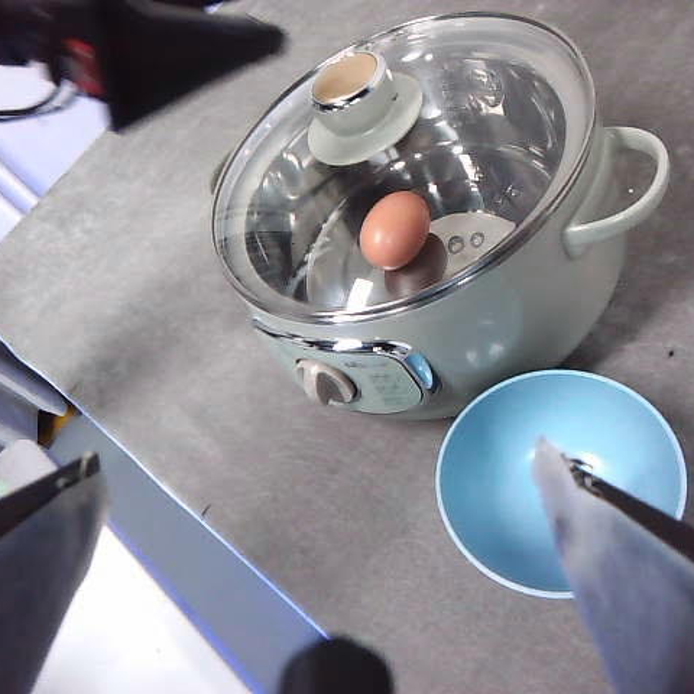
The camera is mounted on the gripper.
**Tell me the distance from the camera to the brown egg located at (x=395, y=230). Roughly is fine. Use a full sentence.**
The brown egg located at (x=395, y=230) sits 43 centimetres from the camera.

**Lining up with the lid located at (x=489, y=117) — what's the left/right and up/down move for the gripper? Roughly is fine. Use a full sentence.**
You point straight at the lid located at (x=489, y=117) after moving 11 centimetres right and 6 centimetres up.

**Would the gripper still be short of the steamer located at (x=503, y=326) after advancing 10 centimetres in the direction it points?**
Yes

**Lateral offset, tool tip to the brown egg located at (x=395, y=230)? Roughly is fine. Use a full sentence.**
The horizontal offset in the image from the tool tip to the brown egg located at (x=395, y=230) is 5 centimetres right.

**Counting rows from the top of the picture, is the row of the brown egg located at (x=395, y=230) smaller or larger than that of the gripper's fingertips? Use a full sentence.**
The row number is smaller for the brown egg located at (x=395, y=230).

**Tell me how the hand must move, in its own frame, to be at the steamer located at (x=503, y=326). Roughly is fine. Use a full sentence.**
Using the gripper's own axes, the move from the fingertips to the steamer located at (x=503, y=326) is 9 centimetres right, 4 centimetres down and 21 centimetres forward.

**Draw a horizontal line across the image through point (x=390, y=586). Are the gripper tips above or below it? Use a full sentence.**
In the image, the gripper tips are above point (x=390, y=586).

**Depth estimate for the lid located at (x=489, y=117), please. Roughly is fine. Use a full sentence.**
The distance from the camera to the lid located at (x=489, y=117) comes out to 42 centimetres.

